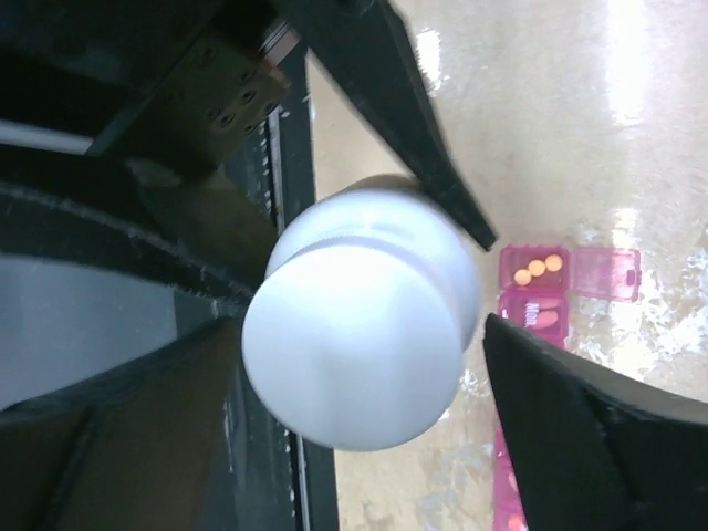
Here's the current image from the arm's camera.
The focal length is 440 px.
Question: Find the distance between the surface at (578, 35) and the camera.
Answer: Around 25.4 cm

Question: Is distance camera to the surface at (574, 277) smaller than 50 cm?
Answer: Yes

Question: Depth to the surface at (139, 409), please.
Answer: Around 8.6 cm

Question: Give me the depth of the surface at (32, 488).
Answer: Around 6.0 cm

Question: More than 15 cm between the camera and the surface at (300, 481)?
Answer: Yes

